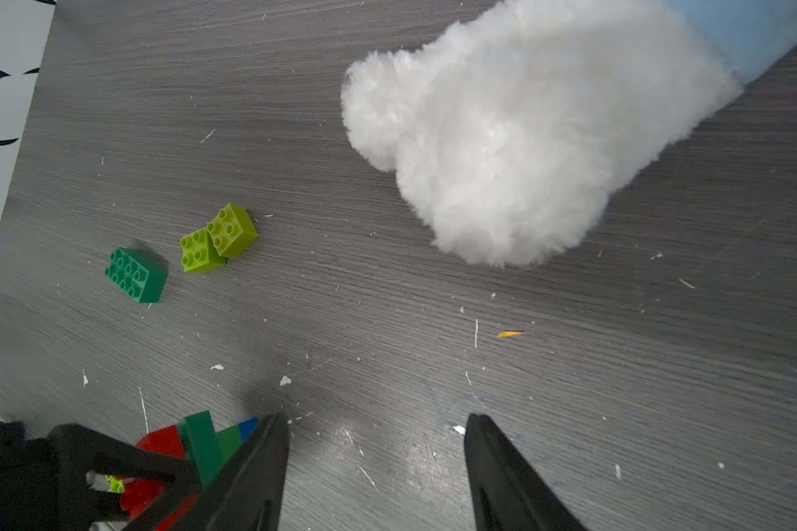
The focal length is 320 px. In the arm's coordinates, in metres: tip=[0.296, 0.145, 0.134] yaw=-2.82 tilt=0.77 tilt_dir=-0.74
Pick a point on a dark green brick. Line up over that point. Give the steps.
Dark green brick: pixel (137, 274)
Spot straight below the gripper: (465, 367)
Gap right in the image ≈ -0.312 m
Gap up in the image ≈ 0.064 m
Image right, in the arm's axes = (cos(yaw), sin(yaw)) = (cos(-2.82), sin(-2.82)) = (-0.949, -0.316)
Image up, in the arm's axes = (-sin(yaw), cos(yaw)) = (0.316, -0.949)
Move = gap right × image right + gap up × image up = -0.312 × (-0.949, -0.316) + 0.064 × (0.316, -0.949) = (0.316, 0.038) m
Goal = tip + move = (0.296, 0.145) + (0.316, 0.038) = (0.612, 0.183) m
Length of the move = √(0.316² + 0.038²) = 0.318 m
Lined up already (within 0.02 m)? 0.318 ≥ 0.02, so no
